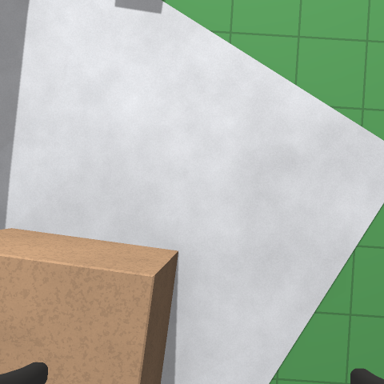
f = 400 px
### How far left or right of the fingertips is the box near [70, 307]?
Left by 0.060 meters.

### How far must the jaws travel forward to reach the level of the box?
About 0.035 meters.

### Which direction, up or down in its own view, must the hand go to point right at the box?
Up.

